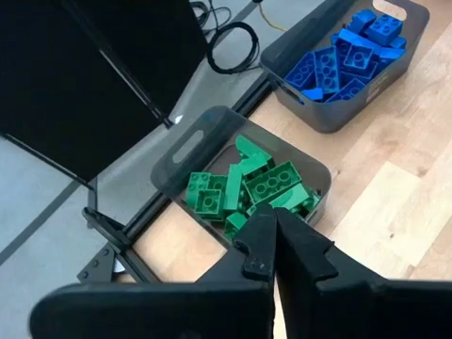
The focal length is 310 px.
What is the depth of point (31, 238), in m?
1.61
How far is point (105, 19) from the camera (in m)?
1.18
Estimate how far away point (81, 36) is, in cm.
113.8
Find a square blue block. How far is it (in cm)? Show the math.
Pixel: (327, 60)
Endpoints: (324, 48), (329, 93)
Size in pixels = √((329 − 324)² + (93 − 48)²) = 45 px
True size ≈ 6.6 cm
Depth = focal length × true size / size in pixels = 310 × 6.6 / 45 = 45.5 cm
